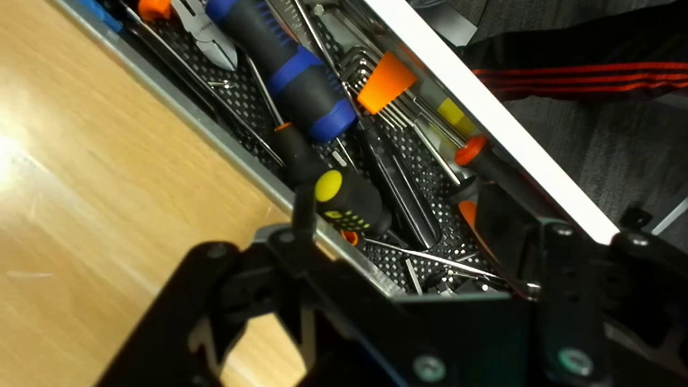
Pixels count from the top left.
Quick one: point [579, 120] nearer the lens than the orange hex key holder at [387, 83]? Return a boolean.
False
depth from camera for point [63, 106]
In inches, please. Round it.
Roughly 7 inches.
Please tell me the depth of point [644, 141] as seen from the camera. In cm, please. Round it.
It's roughly 135 centimeters from the lens.
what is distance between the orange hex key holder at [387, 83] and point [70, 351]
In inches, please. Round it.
I get 12 inches.
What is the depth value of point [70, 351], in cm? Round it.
I'd estimate 20 centimeters.
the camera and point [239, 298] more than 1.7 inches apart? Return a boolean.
True
